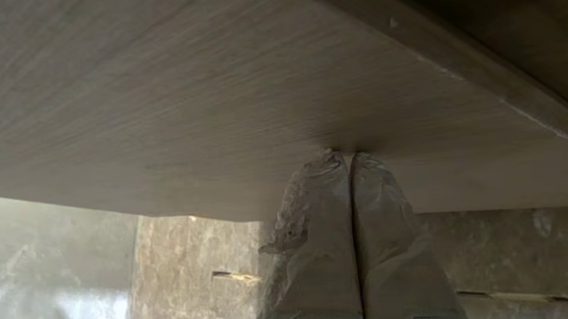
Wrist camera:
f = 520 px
Work out how far the point at x=139, y=255 is from the camera's viewpoint. [centimetres] Just the number.

47.8

Quick check: how far is the point at x=111, y=244 from the point at x=502, y=232 in centimetres? Just the number.

35.9

Would the point at x=62, y=267 be more than 18 cm from the camera in this shot? Write 1 for yes and 0 for no.

1

Which is at a greater distance from the camera, the point at x=26, y=238 or the point at x=474, y=293?

point at x=26, y=238

